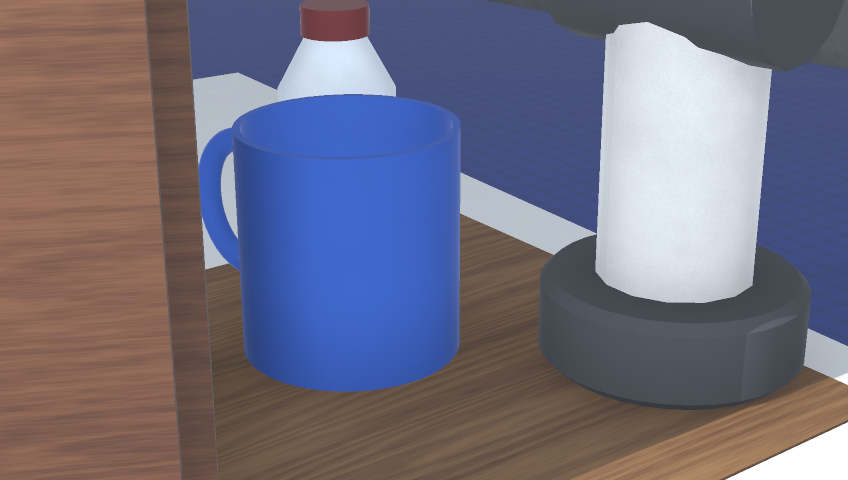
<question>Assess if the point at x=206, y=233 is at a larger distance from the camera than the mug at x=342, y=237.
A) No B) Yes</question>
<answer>B</answer>
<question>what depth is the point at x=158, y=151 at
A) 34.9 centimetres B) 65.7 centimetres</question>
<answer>A</answer>
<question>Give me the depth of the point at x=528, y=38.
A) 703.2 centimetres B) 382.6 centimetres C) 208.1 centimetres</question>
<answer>B</answer>
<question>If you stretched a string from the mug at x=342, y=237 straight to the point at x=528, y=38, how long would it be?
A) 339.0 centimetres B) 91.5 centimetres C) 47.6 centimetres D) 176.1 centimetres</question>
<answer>A</answer>
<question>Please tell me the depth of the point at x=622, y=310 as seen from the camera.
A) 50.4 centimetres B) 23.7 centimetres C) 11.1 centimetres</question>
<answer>A</answer>
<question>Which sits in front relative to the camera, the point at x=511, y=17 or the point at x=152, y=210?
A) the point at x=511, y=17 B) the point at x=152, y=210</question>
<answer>B</answer>
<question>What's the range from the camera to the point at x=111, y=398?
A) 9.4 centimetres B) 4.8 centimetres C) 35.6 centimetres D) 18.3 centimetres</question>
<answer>C</answer>
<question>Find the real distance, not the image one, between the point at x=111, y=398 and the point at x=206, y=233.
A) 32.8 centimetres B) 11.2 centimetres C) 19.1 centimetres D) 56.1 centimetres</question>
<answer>A</answer>
